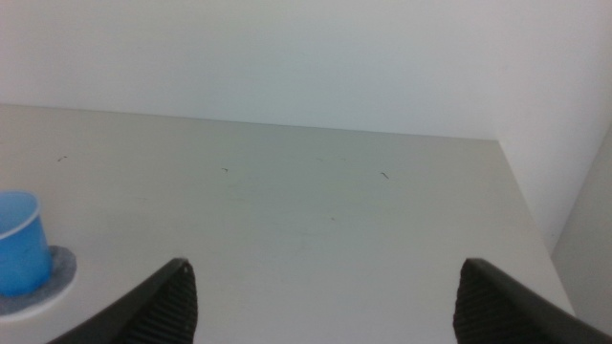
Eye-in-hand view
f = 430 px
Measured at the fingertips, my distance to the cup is 361 millimeters.
